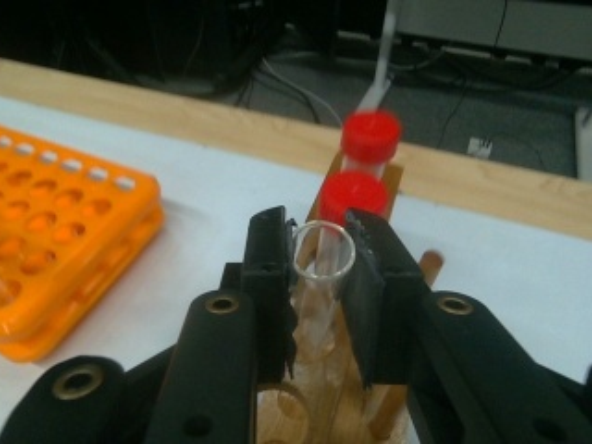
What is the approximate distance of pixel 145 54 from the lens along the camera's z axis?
4.640 feet

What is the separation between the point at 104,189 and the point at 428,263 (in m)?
0.192

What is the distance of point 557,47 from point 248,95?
111.2 cm

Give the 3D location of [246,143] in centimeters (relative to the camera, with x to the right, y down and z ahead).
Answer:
(-4.9, -7.7, 39.4)

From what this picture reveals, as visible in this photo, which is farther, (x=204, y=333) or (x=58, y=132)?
(x=58, y=132)

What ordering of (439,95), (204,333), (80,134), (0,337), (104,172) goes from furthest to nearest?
(439,95) → (80,134) → (104,172) → (0,337) → (204,333)

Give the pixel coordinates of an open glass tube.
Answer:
(324, 256)

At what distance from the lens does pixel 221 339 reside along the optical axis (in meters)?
0.060

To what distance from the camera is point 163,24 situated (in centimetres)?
135.4

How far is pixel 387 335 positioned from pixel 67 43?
5.418 feet

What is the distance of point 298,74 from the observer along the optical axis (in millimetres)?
1800

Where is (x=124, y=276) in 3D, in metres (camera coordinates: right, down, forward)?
(-0.112, 0.036, 0.256)

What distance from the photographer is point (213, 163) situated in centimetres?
33.8

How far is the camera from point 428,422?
0.216ft

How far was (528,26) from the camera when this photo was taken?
1361 millimetres

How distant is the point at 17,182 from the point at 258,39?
1.706m

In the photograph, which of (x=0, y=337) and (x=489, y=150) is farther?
(x=489, y=150)

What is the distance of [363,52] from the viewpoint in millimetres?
1955
